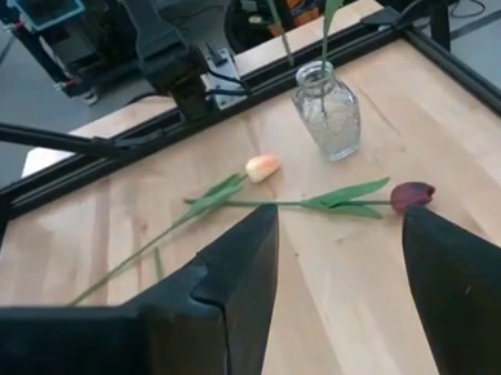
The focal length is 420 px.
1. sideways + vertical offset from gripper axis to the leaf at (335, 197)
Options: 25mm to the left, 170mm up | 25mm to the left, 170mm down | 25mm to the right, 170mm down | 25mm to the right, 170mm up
25mm to the right, 170mm down
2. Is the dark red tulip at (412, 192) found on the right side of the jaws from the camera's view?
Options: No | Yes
Yes
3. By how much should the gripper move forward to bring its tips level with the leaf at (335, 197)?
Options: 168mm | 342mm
342mm
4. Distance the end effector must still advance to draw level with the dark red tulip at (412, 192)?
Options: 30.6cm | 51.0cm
30.6cm
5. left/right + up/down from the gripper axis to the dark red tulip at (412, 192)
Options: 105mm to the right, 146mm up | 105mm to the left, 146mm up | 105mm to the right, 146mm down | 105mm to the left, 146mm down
105mm to the right, 146mm down
